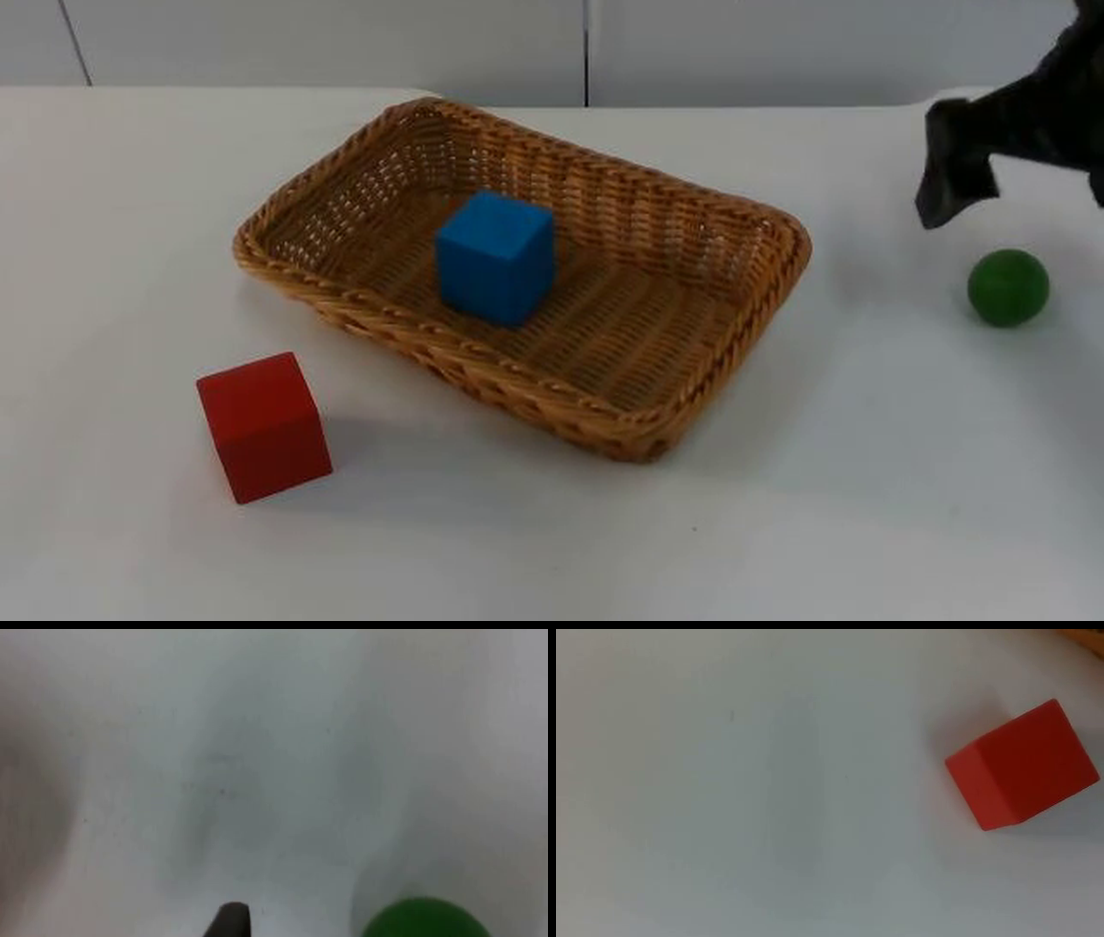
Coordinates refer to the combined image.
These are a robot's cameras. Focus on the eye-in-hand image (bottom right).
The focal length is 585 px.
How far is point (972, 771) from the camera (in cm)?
31.4
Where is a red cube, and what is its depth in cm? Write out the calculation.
Pixel: (1020, 768)
Endpoints: (998, 726), (1044, 810)
Size in the image = sqrt((1044 - 998)**2 + (810 - 726)**2) = 96 px
True size ~ 4.8 cm
Distance = focal length * true size / size in the image = 585 * 4.8 / 96 = 29.2 cm
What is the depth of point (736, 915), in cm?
33.1
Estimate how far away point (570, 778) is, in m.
0.332
